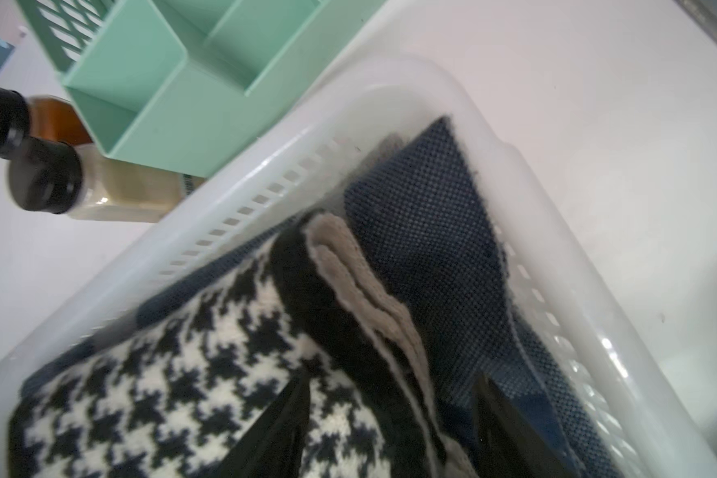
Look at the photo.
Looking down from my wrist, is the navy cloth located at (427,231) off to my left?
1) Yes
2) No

2)

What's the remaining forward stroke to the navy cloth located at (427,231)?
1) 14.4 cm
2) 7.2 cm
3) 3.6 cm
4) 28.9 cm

3)

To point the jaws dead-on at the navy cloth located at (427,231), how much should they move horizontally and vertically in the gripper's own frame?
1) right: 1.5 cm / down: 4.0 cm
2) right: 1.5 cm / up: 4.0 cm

2)

